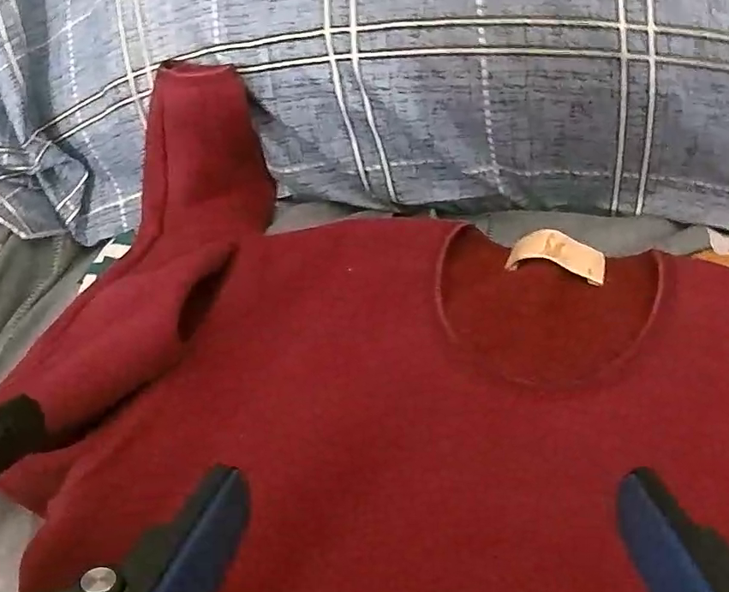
Looking through the camera, the spot at (722, 9) is about 18.8 centimeters away.
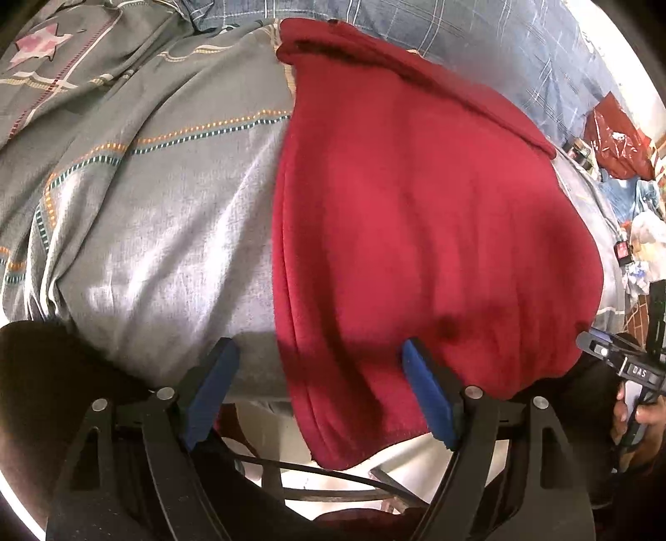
Looking through the camera, the spot at (523, 343) is about 14.5 centimeters away.
